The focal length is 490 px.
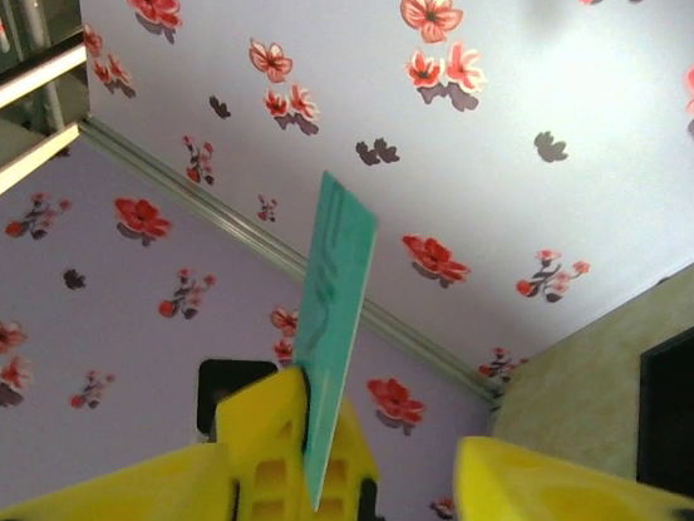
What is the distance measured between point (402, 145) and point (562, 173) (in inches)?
8.22

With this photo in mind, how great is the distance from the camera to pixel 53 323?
30.16 inches

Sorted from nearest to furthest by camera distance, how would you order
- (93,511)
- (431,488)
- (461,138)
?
(93,511), (461,138), (431,488)

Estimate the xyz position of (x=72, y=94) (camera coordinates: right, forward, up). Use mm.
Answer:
(-1453, 2551, 876)

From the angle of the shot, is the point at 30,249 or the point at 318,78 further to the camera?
the point at 30,249

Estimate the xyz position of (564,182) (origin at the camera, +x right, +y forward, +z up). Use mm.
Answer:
(262, 597, 94)

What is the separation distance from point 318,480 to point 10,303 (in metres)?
0.822

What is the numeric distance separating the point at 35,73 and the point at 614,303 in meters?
2.122

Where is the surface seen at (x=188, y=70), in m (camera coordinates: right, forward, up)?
(-0.250, 0.770, 0.299)

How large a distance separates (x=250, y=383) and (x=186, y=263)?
2.289 ft

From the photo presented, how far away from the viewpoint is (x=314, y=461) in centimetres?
13.5

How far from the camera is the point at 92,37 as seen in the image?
0.819 meters

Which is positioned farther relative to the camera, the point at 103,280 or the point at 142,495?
the point at 103,280

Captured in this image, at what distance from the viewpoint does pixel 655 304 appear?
23.50 inches

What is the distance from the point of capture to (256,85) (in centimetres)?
72.8

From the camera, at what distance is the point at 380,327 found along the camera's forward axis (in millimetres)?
932

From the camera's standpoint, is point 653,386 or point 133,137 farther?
point 133,137

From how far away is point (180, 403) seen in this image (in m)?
0.764

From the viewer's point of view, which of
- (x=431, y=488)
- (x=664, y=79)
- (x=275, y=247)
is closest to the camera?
(x=664, y=79)

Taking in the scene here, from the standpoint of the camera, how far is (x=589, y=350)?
26.34 inches

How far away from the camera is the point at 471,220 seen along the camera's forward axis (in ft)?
2.303

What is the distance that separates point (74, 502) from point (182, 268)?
0.859 metres

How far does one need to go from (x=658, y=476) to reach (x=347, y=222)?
354mm
